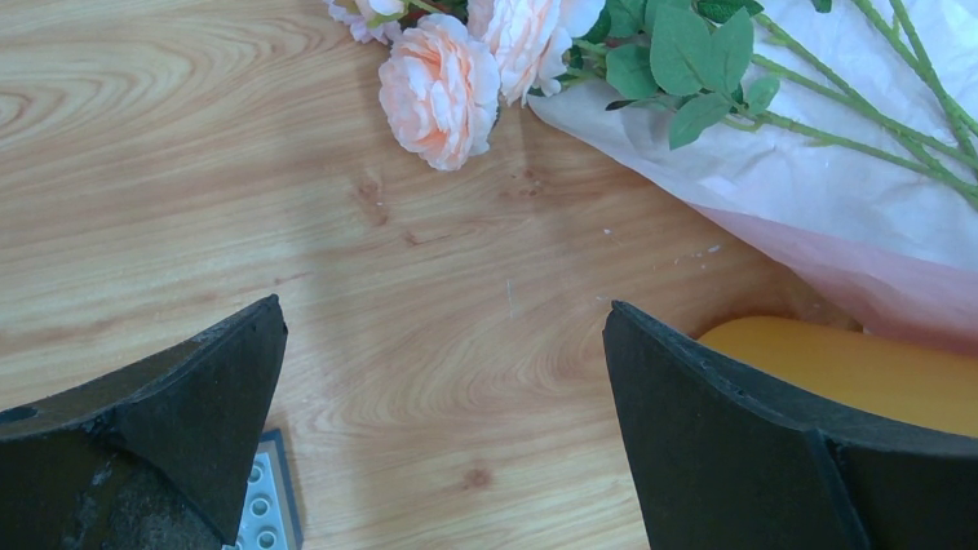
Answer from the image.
Q1. Give me the side offset to the paper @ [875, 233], measured from the fingertips.
A1. Right: 0.272 meters

Q2. tcp to the paper along the approach axis, how far
A2. 0.147 meters

